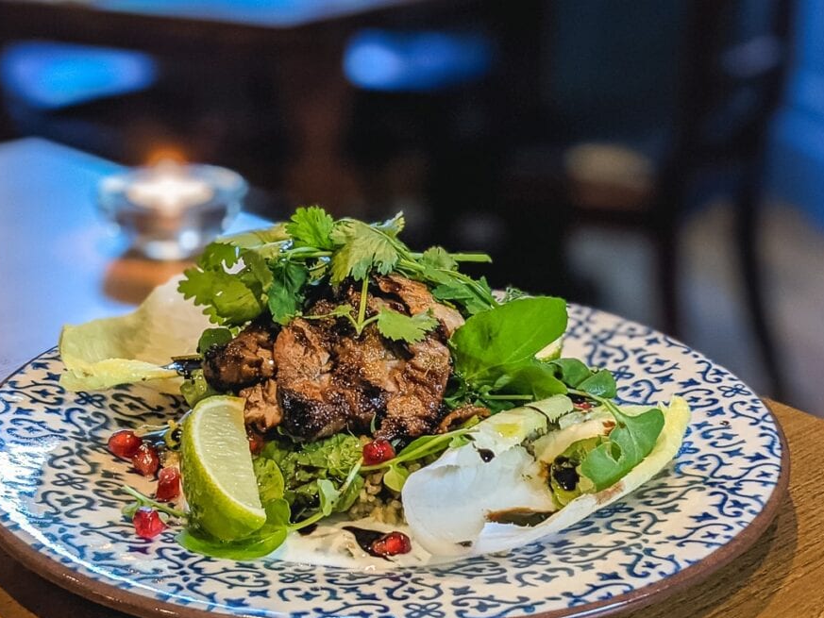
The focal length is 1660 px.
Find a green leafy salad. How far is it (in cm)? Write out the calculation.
Location: (361, 400)
Opposite edges: (65, 361), (680, 443)
Span in pixels = sqrt((680 - 65)^2 + (443 - 361)^2) = 620 px
Physical span: about 20.9 cm
Distance = focal length * physical span / span in pixels = 1660 * 20.9 / 620 = 56.0 cm
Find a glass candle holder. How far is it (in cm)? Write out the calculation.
Location: (171, 206)
Opposite edges: (101, 209), (241, 202)
Span in pixels = sqrt((241 - 101)^2 + (209 - 202)^2) = 140 px
Physical span: about 7.1 cm
Distance = focal length * physical span / span in pixels = 1660 * 7.1 / 140 = 84.2 cm
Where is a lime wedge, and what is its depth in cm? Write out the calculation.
Location: (219, 470)
Opposite edges: (210, 398), (230, 539)
Span in pixels = sqrt((230 - 210)^2 + (539 - 398)^2) = 142 px
Physical span: about 4.5 cm
Distance = focal length * physical span / span in pixels = 1660 * 4.5 / 142 = 52.6 cm
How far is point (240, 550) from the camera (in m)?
0.506
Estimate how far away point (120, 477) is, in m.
0.551
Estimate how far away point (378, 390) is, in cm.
55.9
